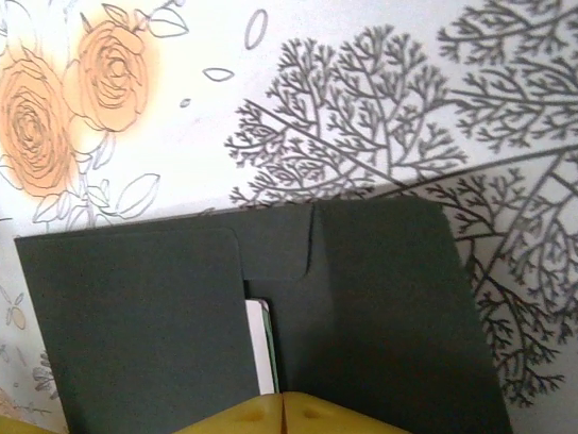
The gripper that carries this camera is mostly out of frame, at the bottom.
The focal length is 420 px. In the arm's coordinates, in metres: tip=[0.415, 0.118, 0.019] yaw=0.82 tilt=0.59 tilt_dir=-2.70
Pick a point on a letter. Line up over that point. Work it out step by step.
Letter: pixel (264, 339)
Where the gripper would land: (293, 403)
Error right in the picture ≈ -0.007 m
Error up in the picture ≈ 0.016 m
Picture right, in the arm's axes = (cos(yaw), sin(yaw)) = (cos(0.82), sin(0.82)) = (0.682, 0.731)
Picture up, in the arm's axes = (-sin(yaw), cos(yaw)) = (-0.731, 0.682)
Move = error right · picture right + error up · picture up = -0.007 · (0.682, 0.731) + 0.016 · (-0.731, 0.682) = (-0.016, 0.006) m
New position = tip + move = (0.415, 0.118) + (-0.016, 0.006) = (0.399, 0.124) m
Length of the move = √((-0.016)² + 0.006²) = 0.017 m
Lined up to begin with (within 0.02 m)? 0.017 < 0.02, so yes
